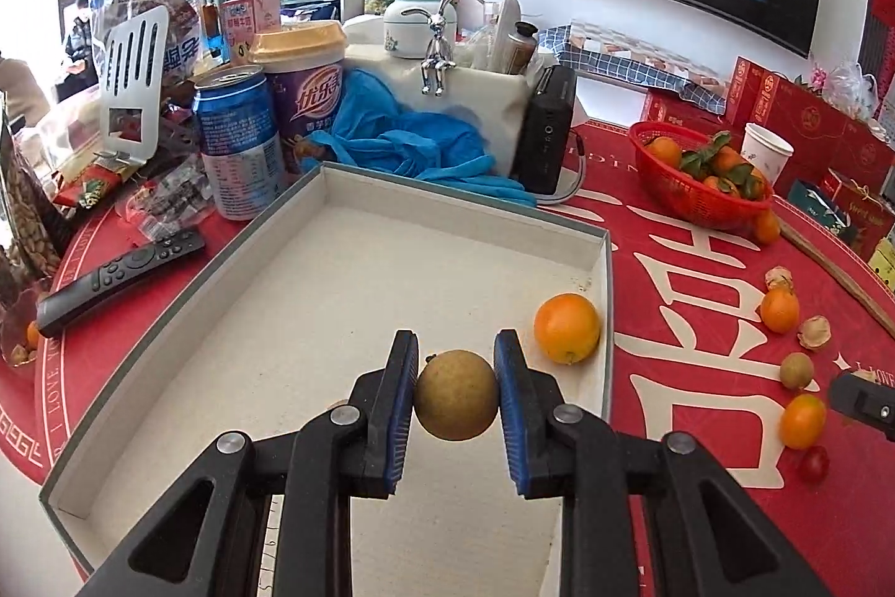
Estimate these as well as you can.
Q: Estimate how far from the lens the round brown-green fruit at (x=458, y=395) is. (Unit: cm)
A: 10
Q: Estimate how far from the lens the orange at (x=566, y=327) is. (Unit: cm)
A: 18
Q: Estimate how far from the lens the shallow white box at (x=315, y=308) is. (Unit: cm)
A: 21
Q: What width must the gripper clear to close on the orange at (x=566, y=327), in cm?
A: 3
